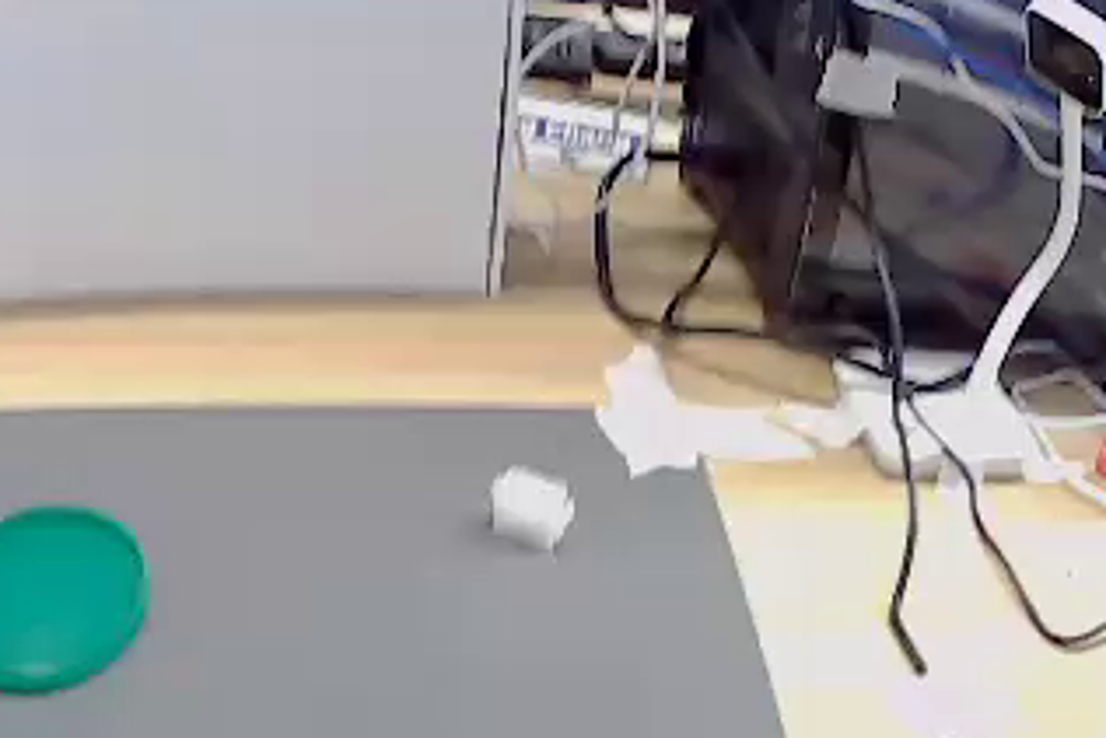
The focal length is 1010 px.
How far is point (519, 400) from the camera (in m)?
0.436
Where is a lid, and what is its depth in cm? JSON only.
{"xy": [40, 596], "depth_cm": 33.5}
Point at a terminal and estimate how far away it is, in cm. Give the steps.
Location: (533, 508)
Opposite edges: (490, 495), (573, 523)
Apparent size = √((573 − 490)² + (523 − 495)²) = 88 px
Actual size ≈ 3.2 cm
Distance = focal length × actual size / apparent size = 1010 × 3.2 / 88 = 36.7 cm
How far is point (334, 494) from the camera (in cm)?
38.6
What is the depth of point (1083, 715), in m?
0.300
